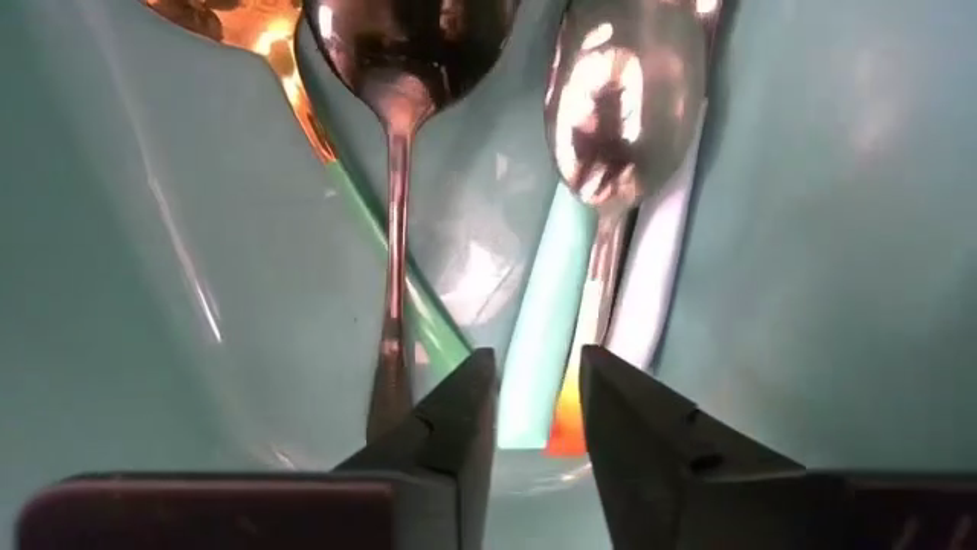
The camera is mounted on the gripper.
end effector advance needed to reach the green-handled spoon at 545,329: 4.1 centimetres
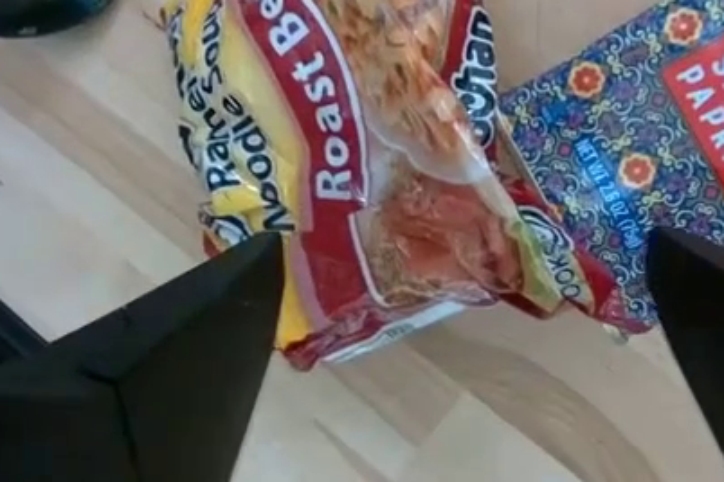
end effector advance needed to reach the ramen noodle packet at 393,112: 2.5 centimetres
